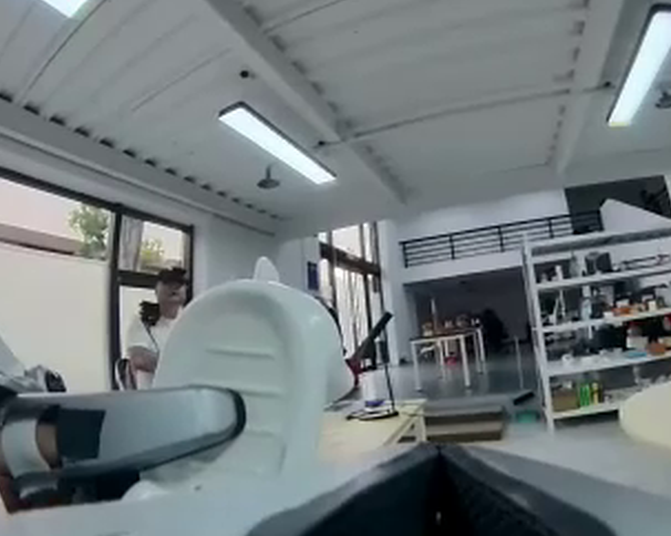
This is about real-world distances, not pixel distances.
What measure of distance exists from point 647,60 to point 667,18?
34.3 centimetres

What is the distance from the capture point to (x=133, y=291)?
3.259 meters

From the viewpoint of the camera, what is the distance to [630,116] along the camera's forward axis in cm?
167.7

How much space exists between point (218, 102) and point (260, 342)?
8.841 feet

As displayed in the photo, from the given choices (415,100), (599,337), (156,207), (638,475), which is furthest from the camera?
(599,337)

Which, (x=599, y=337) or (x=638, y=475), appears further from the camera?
(x=599, y=337)

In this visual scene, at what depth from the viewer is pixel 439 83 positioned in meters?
2.185

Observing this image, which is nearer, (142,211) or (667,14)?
(667,14)

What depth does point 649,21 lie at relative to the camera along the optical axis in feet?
3.091

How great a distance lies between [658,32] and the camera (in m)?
0.962

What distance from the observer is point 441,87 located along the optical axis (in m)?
2.231

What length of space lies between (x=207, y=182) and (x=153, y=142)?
0.887 m

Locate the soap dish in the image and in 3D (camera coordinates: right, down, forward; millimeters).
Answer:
[251,359], at (-41, 42, 159)

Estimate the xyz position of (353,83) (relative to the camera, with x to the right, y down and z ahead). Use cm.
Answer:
(6.8, -131.0, 224.2)

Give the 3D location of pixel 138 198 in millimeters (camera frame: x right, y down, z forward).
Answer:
(-1923, -660, 3191)

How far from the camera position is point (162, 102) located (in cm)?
233.4

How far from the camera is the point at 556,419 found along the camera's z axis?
2.673m

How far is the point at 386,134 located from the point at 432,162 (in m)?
0.790
